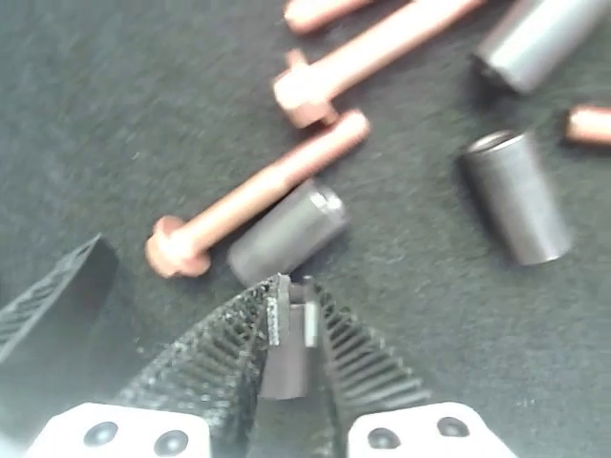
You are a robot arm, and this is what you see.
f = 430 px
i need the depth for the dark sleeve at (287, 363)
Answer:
133 millimetres
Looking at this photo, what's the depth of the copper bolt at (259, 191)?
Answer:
134 millimetres
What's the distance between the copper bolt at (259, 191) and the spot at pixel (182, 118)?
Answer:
35 millimetres
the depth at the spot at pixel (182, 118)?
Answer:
139 millimetres
